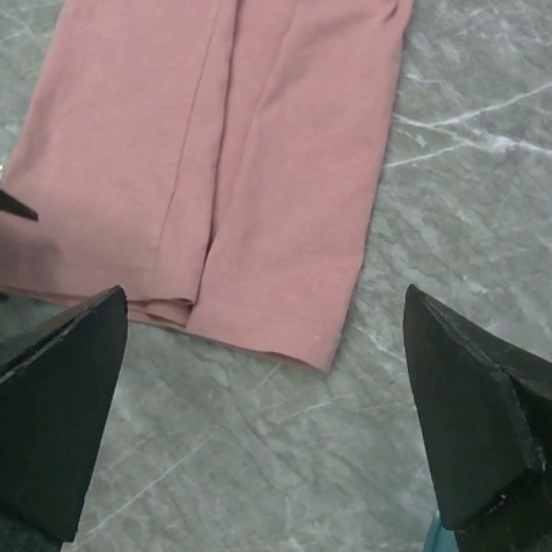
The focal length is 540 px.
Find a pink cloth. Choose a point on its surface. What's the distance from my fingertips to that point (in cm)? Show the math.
Where the fingertips would meet: at (261, 303), depth ≈ 14.9 cm
Pink cloth: at (196, 163), depth ≈ 36.3 cm
Ahead = object depth - fingertip depth = 36.3 - 14.9 = 21.4 cm
Right of the fingertips ≈ -5.2 cm
Down from the fingertips ≈ -6.8 cm
Total distance = √(ahead² + right² + down²) = √(21.4² + (-5.2)² + (-6.8)²) = 23.0 cm
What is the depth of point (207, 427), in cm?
31.9
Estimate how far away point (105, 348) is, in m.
0.131
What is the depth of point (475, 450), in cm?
9.2
